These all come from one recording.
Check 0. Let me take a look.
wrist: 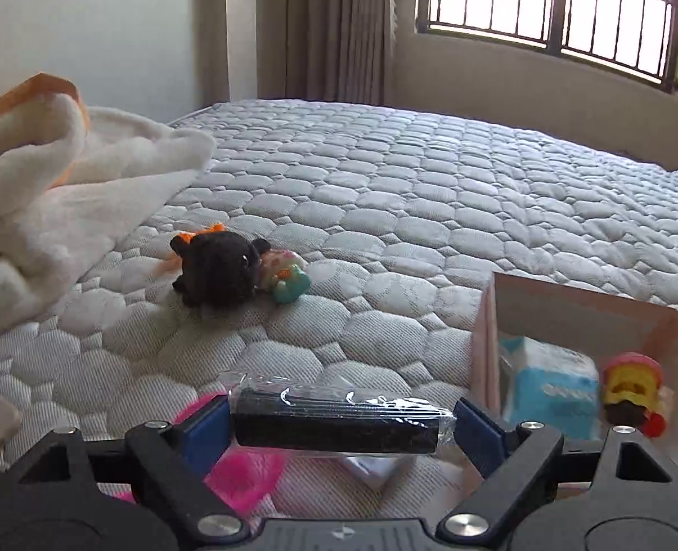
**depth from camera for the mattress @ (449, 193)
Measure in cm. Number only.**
64.0

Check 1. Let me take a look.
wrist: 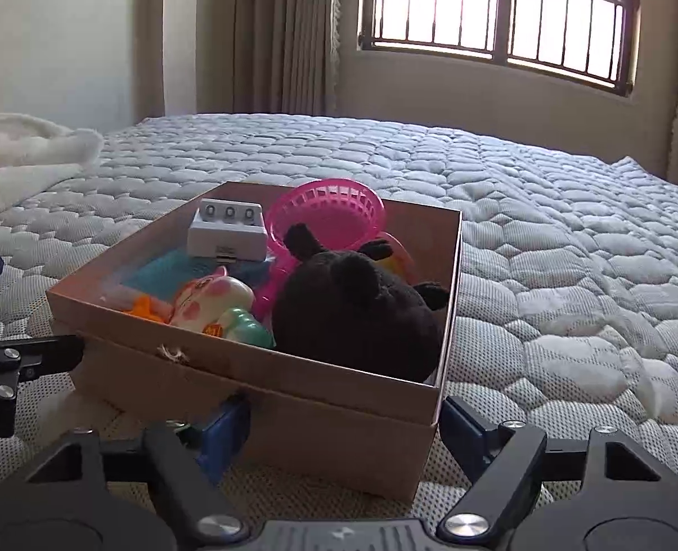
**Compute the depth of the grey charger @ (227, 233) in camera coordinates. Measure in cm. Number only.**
22.4

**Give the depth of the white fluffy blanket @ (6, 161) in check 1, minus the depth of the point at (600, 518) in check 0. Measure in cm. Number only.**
46.7

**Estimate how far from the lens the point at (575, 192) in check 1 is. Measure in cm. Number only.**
63.3

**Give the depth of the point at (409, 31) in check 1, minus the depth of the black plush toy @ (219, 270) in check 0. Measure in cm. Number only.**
146.3

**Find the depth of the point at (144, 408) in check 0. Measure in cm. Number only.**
28.3

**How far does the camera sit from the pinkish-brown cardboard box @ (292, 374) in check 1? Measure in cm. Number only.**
12.2

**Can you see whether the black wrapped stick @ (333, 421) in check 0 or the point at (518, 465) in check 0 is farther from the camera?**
black wrapped stick @ (333, 421) in check 0

